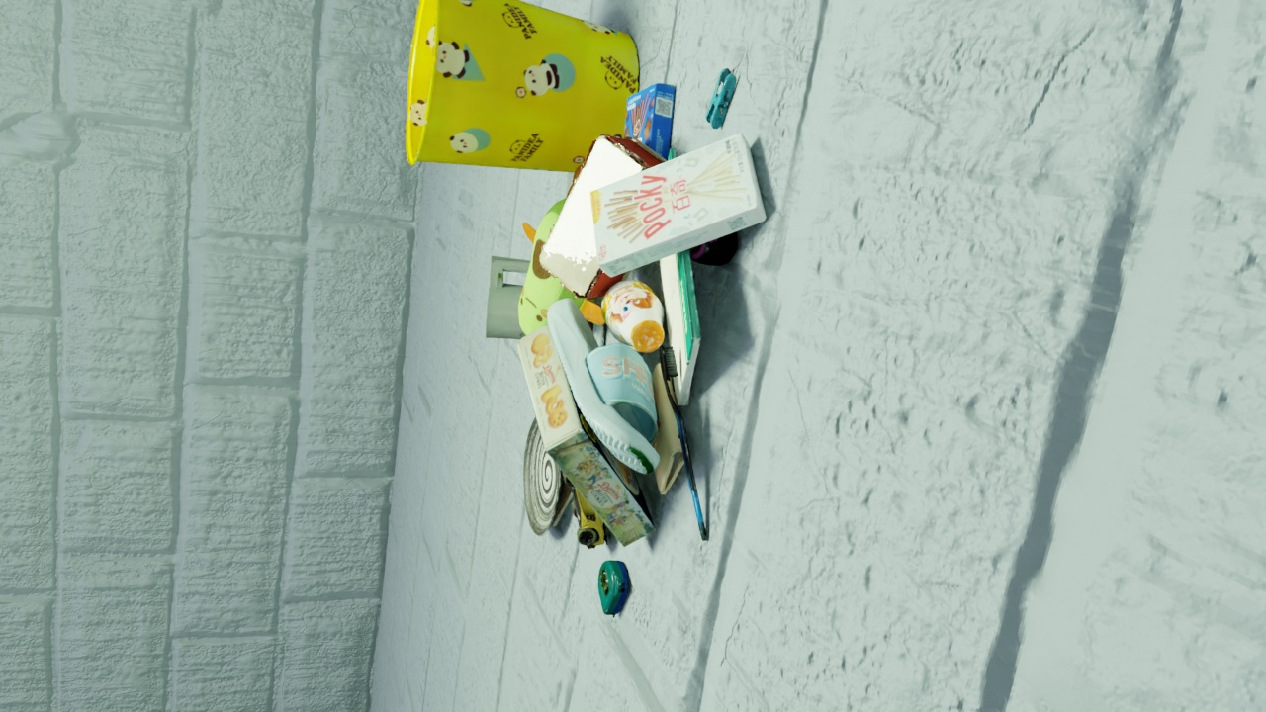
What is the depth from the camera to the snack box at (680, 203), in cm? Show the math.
Opposite edges: (594, 235), (756, 176)
Actual span parallel to the image plane ≈ 15.6 cm
Apparent span = √((756 − 594)² + (235 − 176)²) = 172 px
Focal length ≈ 910 px
Depth = focal length × actual span / apparent span = 910 × 15.6 / 172 = 82.5 cm
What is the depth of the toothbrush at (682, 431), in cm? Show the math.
Opposite edges: (663, 348), (704, 540)
Actual span parallel to the image plane ≈ 18.7 cm
Apparent span = √((704 − 663)² + (540 − 348)²) = 196 px
Depth = focal length × actual span / apparent span = 910 × 18.7 / 196 = 86.8 cm
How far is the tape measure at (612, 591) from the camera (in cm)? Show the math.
Opposite edges: (614, 560), (614, 615)
Actual span parallel to the image plane ≈ 6.4 cm
Apparent span = 615 − 560 = 55 px
Depth = focal length × actual span / apparent span = 910 × 6.4 / 55 = 105.9 cm
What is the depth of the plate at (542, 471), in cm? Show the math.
Opposite edges: (536, 422), (536, 535)
Actual span parallel to the image plane ≈ 16.2 cm
Apparent span = 535 − 422 = 113 px
Depth = focal length × actual span / apparent span = 910 × 16.2 / 113 = 130.5 cm
